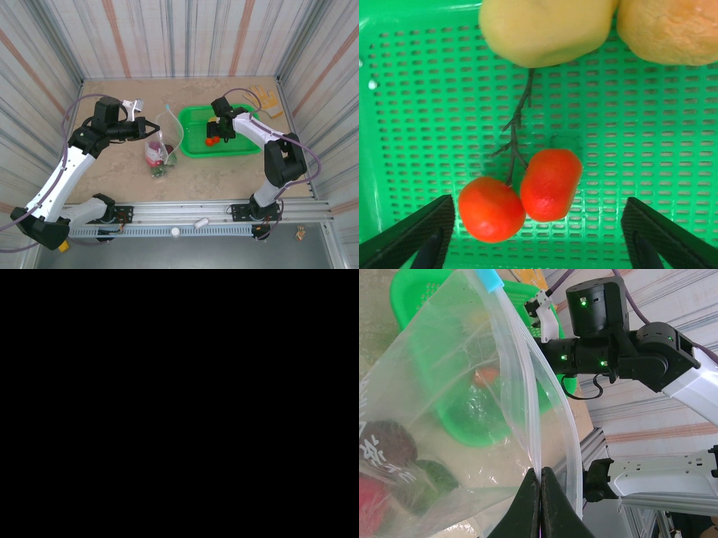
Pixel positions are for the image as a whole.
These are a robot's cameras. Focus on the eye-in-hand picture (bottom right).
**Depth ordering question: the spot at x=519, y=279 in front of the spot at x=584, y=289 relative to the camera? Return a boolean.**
False

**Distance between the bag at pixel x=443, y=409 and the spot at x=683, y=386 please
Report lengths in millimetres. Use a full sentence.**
As the crow flies, the bag at pixel x=443, y=409 to the spot at x=683, y=386 is 307 millimeters.

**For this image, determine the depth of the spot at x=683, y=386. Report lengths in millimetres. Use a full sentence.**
The range from the camera to the spot at x=683, y=386 is 272 millimeters.

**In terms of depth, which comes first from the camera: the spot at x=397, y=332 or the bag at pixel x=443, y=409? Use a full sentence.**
The nearer to the camera, of the spot at x=397, y=332 and the bag at pixel x=443, y=409, is the bag at pixel x=443, y=409.

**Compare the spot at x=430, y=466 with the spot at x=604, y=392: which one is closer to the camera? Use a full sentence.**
Out of the spot at x=430, y=466 and the spot at x=604, y=392, closest to the camera is the spot at x=430, y=466.

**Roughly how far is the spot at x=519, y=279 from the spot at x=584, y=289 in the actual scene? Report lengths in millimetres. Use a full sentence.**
Between the spot at x=519, y=279 and the spot at x=584, y=289, the distance is 424 millimeters.

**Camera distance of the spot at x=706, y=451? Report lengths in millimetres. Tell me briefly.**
The depth of the spot at x=706, y=451 is 403 millimeters.

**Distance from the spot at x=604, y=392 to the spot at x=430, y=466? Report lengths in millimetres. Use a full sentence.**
Taking depth into account, the spot at x=430, y=466 and the spot at x=604, y=392 are 628 millimeters apart.

